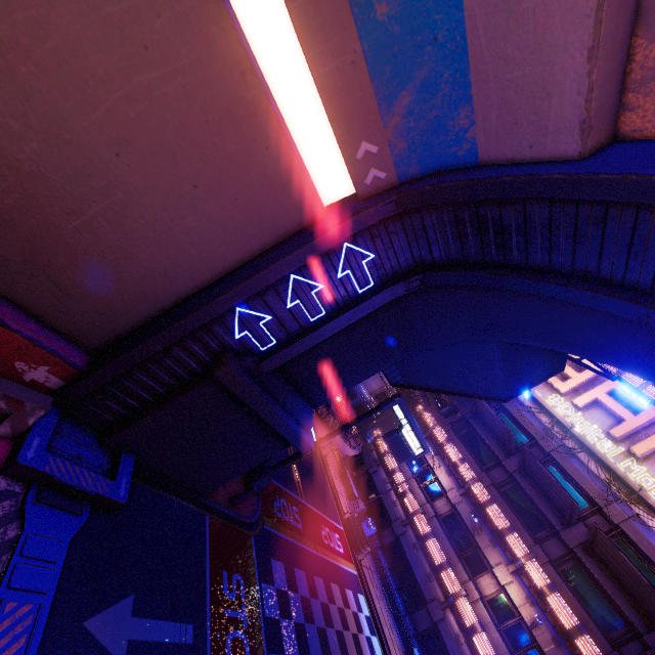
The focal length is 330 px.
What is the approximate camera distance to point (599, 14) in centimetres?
370

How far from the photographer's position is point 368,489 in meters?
27.7

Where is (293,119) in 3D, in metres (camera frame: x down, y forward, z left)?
(-4.07, 6.41, 0.67)

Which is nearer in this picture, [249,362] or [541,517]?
[249,362]

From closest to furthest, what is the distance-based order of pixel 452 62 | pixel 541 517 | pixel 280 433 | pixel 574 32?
pixel 574 32 < pixel 452 62 < pixel 280 433 < pixel 541 517

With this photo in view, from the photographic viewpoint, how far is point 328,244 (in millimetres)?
6965

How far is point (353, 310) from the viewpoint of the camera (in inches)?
322

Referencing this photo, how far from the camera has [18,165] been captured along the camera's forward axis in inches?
207

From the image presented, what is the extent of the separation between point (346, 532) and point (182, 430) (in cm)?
1775

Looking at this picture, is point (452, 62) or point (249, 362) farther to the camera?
point (249, 362)

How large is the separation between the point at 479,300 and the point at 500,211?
9.18ft

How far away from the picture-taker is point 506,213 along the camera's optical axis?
605 centimetres

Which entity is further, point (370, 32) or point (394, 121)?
point (394, 121)

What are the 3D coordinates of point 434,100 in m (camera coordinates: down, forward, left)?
(-3.83, 5.54, -1.81)

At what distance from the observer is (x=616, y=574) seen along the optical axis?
17.8m

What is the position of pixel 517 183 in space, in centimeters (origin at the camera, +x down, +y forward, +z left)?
(-231, 527, -305)

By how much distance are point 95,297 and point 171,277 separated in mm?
1555

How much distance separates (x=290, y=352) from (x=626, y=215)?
22.3 feet

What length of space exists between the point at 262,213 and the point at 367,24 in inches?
140

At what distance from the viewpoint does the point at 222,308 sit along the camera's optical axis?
7.09 m

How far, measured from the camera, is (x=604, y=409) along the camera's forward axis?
22797 millimetres

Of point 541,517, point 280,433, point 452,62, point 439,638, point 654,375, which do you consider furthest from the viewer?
point 541,517

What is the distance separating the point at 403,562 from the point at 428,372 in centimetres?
1729
